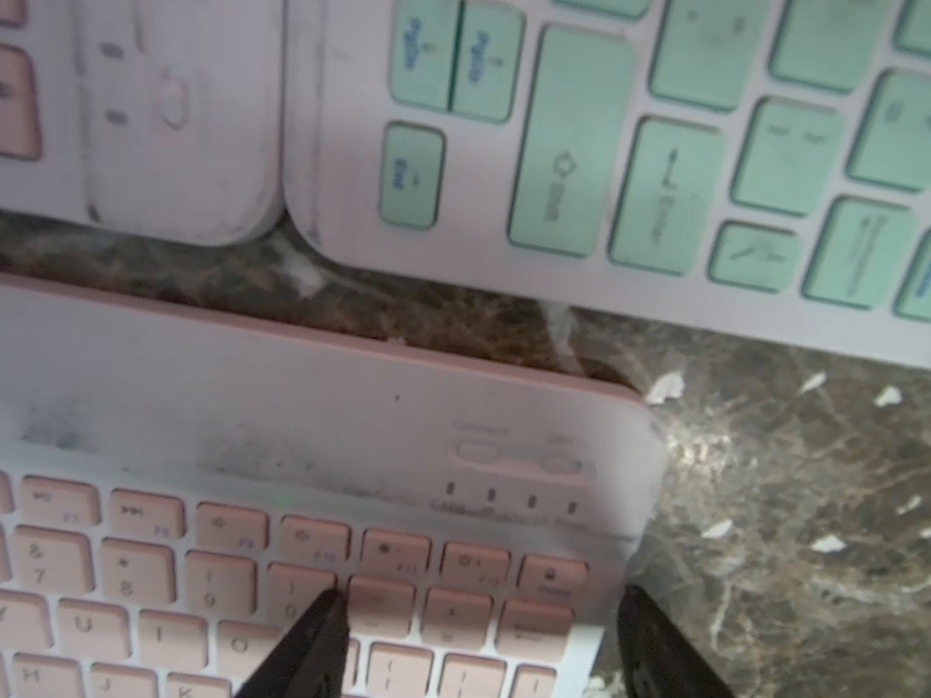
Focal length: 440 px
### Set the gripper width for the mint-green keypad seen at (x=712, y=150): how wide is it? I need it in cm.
1.5 centimeters.

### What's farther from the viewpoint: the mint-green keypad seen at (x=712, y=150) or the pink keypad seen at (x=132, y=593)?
The pink keypad.

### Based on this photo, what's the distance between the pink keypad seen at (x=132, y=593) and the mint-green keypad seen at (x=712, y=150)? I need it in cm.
13.7 centimeters.

